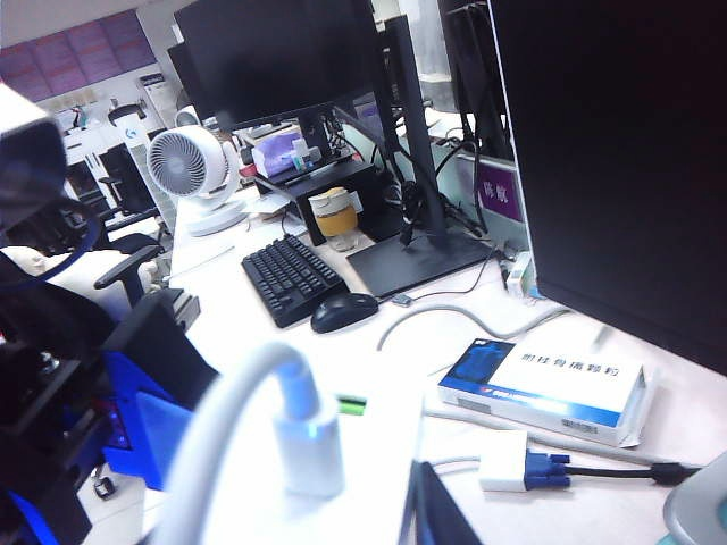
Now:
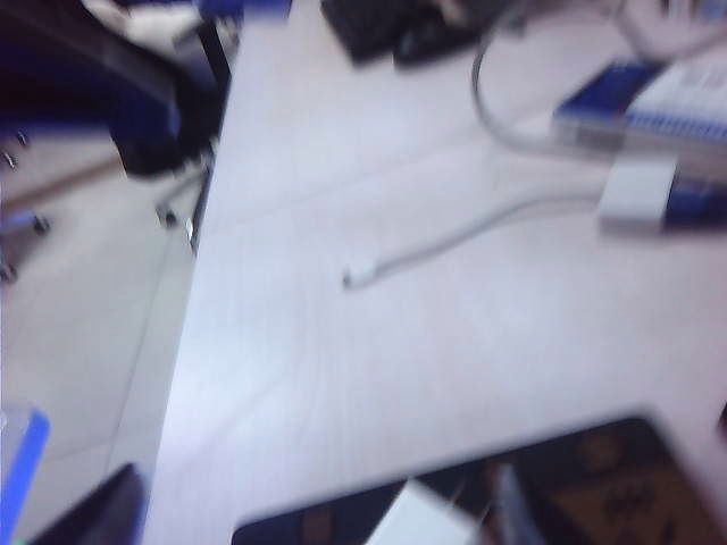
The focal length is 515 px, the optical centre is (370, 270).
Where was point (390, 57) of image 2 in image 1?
[307, 323]
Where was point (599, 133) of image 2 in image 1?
[473, 400]
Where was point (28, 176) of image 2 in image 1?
out of view
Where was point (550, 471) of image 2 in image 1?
out of view
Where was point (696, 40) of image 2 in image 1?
[532, 315]
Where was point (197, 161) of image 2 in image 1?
hidden
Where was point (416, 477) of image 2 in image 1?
out of view
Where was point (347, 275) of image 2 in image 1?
out of view
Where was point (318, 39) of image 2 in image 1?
[243, 297]
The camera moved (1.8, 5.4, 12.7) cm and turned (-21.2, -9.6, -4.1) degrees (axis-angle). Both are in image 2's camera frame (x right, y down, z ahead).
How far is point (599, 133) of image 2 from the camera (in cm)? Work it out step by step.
Match in image 1: (473, 400)
Lens distortion: small
Corrected for the turn = (473, 400) rotated by (21.2, 9.6, 4.1) degrees = (560, 218)
Disparity in y = 218 - 133 = 85 px
Pixels from centre = 218 - 270 = -52 px
Depth = (focal length · move down - pixels from centre · move ahead) / disparity = (515 · 5.4 - (-52) · 12.7) / 85 = (2781 - (-660.4)) / 85 = 3441.4 / 85 = 40.5 cm
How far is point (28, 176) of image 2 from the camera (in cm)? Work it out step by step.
Match in image 1: out of view, so can't triangulate
Depth by eye ≈ 339.1 cm
